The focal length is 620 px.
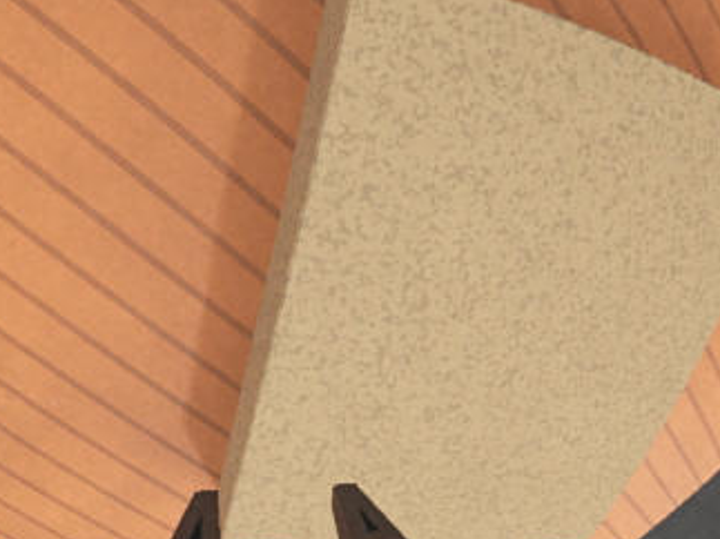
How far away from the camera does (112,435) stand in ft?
0.697

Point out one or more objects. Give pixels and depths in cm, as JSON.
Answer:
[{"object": "box", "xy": [484, 268], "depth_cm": 18.3}]

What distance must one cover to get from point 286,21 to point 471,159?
6.4 centimetres

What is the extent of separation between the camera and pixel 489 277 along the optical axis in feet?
0.606

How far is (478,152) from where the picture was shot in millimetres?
167

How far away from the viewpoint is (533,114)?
16.6cm

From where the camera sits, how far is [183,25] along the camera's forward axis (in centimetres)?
16.0

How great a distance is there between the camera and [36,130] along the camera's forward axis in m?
0.161

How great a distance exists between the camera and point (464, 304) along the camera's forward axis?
0.187 metres

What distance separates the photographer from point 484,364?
199 millimetres

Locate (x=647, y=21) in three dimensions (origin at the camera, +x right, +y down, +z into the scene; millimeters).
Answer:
(104, -85, 193)

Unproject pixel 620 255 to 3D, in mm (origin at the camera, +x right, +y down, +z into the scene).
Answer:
(86, -5, 194)
